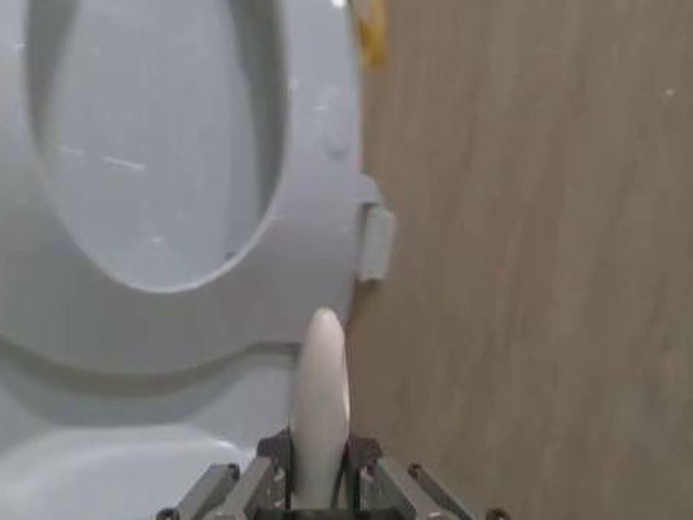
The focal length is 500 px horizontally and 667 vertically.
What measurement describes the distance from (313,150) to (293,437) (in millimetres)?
286

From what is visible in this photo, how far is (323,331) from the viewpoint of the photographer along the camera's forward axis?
0.17 metres

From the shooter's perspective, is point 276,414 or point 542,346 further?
point 542,346

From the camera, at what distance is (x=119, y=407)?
387 mm

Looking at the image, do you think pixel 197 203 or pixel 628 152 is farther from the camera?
pixel 628 152

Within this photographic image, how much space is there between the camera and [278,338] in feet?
1.42

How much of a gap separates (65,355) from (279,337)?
172 millimetres

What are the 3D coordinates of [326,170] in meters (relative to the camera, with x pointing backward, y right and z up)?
(-0.441, -0.019, 0.059)

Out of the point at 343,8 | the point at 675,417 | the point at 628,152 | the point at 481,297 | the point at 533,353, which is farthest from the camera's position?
the point at 481,297

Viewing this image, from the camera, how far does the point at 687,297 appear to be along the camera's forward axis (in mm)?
545

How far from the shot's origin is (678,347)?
1.792 ft

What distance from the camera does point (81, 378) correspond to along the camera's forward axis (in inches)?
14.65

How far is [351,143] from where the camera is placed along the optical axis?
1.508 feet

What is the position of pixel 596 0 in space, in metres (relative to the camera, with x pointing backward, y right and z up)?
(-0.650, 0.304, 0.237)

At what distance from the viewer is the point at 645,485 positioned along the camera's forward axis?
553mm

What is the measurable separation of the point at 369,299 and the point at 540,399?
1.078 feet

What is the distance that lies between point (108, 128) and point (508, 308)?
527 mm

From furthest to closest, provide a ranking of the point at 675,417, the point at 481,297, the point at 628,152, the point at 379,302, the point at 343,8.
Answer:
the point at 379,302 > the point at 481,297 > the point at 628,152 > the point at 675,417 > the point at 343,8

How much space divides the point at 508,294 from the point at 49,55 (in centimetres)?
57.7

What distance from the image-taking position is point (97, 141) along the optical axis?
1.302 feet

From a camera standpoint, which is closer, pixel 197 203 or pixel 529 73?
pixel 197 203

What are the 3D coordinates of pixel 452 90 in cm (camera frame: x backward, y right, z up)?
(-80.1, 16.2, 19.7)

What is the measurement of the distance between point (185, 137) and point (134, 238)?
0.09 metres
